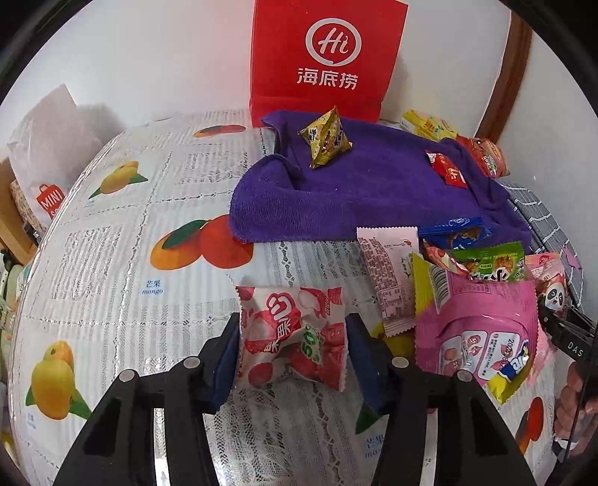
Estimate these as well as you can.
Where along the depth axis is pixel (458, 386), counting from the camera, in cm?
5.5

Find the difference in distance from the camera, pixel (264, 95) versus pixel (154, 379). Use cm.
21.0

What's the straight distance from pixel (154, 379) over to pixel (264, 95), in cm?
35.8

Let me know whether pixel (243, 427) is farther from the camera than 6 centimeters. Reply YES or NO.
YES

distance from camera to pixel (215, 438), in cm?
8.6

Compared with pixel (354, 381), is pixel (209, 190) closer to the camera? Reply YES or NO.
NO

